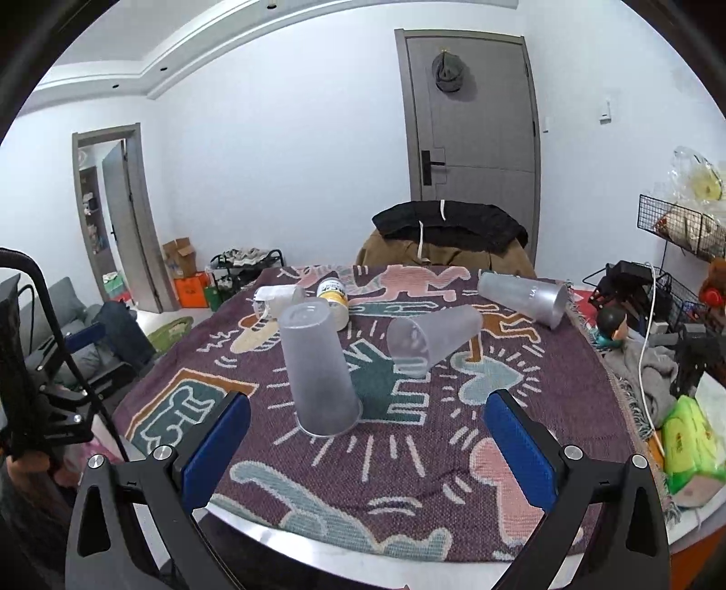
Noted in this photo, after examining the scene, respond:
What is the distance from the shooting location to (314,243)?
2.07 m

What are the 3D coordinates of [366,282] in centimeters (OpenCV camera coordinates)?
(-0.3, -7.3, 68.6)

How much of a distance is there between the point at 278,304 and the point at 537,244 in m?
1.81

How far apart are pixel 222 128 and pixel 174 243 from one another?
1246mm

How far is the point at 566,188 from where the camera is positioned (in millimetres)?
1110

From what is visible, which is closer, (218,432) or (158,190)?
(218,432)

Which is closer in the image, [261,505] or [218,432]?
[218,432]

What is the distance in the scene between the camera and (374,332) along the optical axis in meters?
0.50

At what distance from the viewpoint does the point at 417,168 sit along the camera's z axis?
1.63m

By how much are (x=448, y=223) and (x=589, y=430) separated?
0.72 m

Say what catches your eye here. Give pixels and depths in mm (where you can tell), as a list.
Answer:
- table (408, 556)
- black jacket (448, 229): 822 mm
- frosted clear cup (320, 371)

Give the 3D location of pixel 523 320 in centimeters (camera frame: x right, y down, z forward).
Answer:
(30.6, 1.6, 48.8)

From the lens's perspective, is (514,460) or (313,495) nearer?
(514,460)

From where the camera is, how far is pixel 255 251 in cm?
203.7

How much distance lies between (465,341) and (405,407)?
157 millimetres

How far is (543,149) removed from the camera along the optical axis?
1.30m

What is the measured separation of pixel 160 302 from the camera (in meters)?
2.51

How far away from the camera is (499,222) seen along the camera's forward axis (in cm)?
72.2
